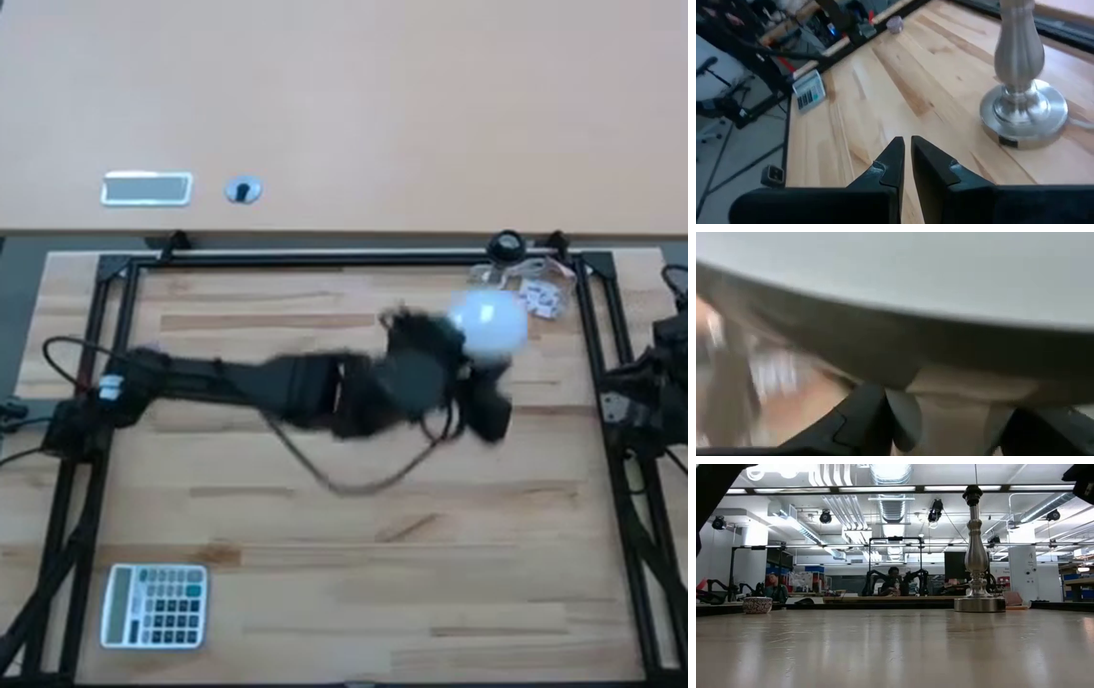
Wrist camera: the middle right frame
Judging from the image, how far is pixel (786, 408) from pixel (698, 363)?
[A] 7 cm
[B] 11 cm
[C] 5 cm
[D] 16 cm
Answer:
D
is pixel (826, 432) more distant from the lens than pixel (786, 408)
[A] No
[B] Yes
Answer:
A
Estimate how far from the lens pixel (698, 363) is.
[A] 244 cm
[B] 53 cm
[C] 24 cm
[D] 113 cm
Answer:
B
How far apart are pixel (826, 432) and pixel (967, 450) in real space, point to point?
[A] 1 cm
[B] 4 cm
[C] 2 cm
[D] 3 cm
Answer:
B
Which one is farther, camera-wise: pixel (886, 455) or pixel (697, 356)?
[A] pixel (697, 356)
[B] pixel (886, 455)
Answer:
A
What's the length of the vector from pixel (886, 455) to pixel (697, 356)?
[A] 55 cm
[B] 28 cm
[C] 15 cm
Answer:
A
Tell me how far into the scene pixel (967, 450) sits, measured from the camera.
[A] 9 cm
[B] 5 cm
Answer:
A
